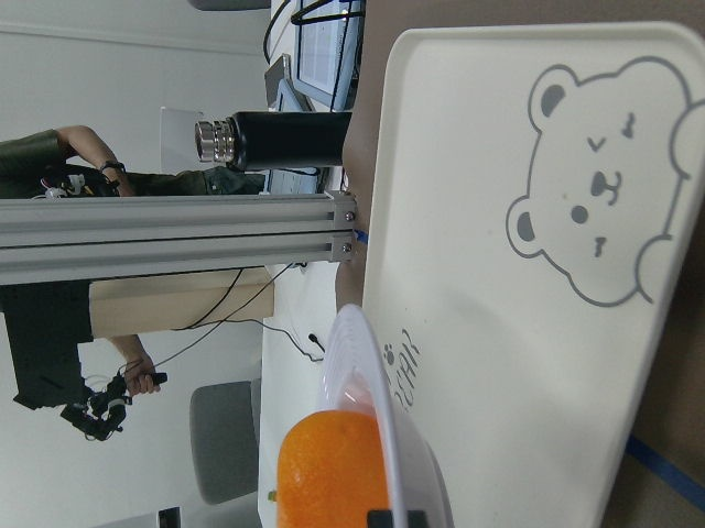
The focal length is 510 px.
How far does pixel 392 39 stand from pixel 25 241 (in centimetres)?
33.1

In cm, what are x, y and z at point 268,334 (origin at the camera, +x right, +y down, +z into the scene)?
(-21.6, 18.6, 129.7)

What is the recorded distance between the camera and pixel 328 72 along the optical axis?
2.411 feet

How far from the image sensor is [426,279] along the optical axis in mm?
395

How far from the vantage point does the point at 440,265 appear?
1.235ft

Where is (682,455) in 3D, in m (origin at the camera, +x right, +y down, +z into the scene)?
(0.144, 0.085, 0.220)

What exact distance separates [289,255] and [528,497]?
286 millimetres

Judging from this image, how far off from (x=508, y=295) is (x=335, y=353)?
4.60 inches

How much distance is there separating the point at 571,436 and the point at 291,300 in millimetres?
858

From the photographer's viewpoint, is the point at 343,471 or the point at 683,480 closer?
the point at 343,471

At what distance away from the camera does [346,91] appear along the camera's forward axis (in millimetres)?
702

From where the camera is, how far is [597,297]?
0.251 m

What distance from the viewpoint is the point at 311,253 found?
0.497m

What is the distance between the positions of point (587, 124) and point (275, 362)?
1084 mm

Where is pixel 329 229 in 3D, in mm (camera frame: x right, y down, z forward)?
(-22, -32, 495)

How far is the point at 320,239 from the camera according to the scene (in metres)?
0.495

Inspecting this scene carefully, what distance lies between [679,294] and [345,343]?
0.148 metres

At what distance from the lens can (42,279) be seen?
1.286 feet

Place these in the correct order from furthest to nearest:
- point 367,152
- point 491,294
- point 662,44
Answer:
point 367,152 > point 491,294 > point 662,44

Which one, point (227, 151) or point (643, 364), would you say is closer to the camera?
point (643, 364)

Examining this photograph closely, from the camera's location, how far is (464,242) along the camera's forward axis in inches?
13.70

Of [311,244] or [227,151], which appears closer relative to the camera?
[311,244]

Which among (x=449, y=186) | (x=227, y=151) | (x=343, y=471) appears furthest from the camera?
(x=227, y=151)
